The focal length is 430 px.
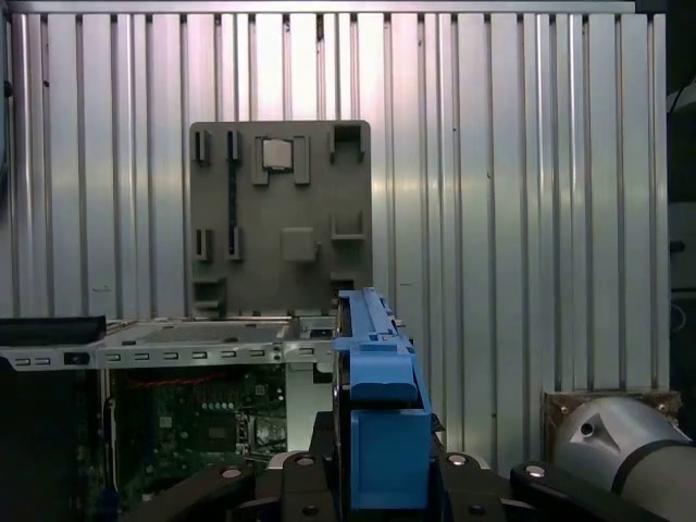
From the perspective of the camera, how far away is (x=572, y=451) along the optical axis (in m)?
0.48

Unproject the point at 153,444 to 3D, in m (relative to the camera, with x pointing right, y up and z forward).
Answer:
(-0.216, -0.201, 0.483)

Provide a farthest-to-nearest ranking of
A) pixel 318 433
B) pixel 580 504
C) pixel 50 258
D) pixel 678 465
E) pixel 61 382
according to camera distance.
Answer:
pixel 50 258 → pixel 61 382 → pixel 678 465 → pixel 318 433 → pixel 580 504

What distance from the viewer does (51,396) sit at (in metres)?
0.44

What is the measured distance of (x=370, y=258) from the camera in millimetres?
504

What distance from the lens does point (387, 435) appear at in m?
0.11

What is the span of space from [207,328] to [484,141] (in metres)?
0.38

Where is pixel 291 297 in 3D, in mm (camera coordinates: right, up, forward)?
(-62, -36, 501)

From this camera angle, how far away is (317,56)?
509mm

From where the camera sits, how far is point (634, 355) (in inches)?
20.44

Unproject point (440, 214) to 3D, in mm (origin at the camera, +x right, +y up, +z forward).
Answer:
(114, 61, 515)

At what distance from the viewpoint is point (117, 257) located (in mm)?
501

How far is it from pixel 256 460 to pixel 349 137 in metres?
0.38

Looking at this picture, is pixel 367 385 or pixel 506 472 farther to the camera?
pixel 506 472

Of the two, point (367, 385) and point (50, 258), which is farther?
point (50, 258)

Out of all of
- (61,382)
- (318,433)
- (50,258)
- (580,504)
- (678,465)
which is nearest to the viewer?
(580,504)

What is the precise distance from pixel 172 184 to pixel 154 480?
337 mm

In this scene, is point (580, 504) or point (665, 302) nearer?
point (580, 504)

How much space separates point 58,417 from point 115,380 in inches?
3.79

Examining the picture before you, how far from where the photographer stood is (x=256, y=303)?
49.9 cm

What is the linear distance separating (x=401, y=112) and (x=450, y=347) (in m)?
0.28

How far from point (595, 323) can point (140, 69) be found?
24.39 inches

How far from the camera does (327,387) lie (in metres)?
0.35
